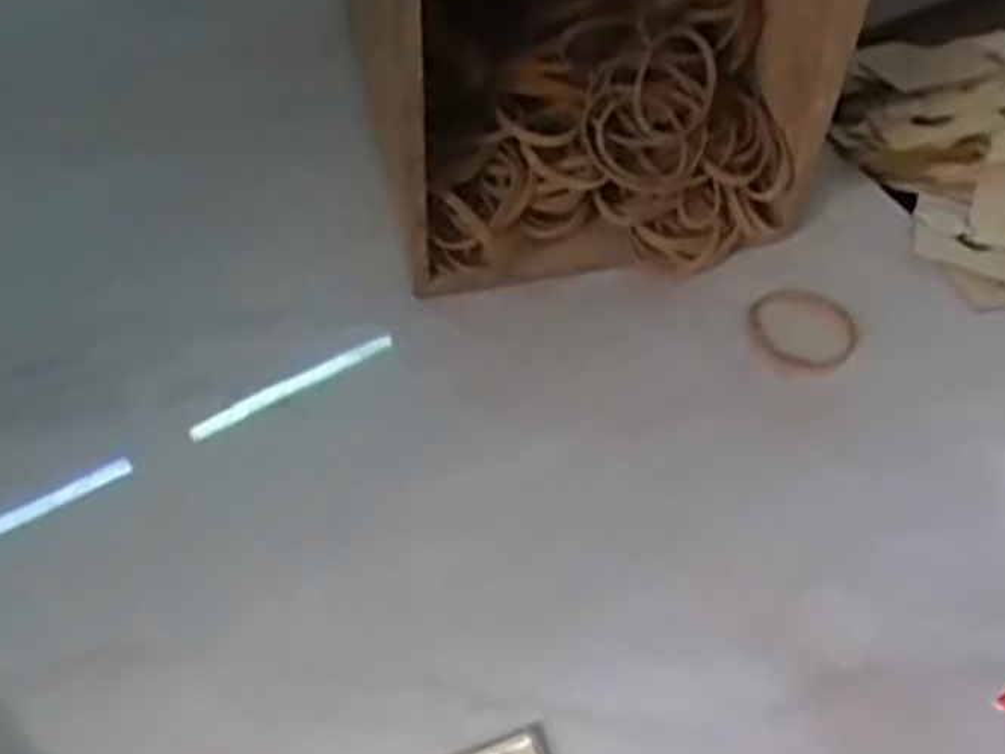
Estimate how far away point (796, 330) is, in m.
0.560
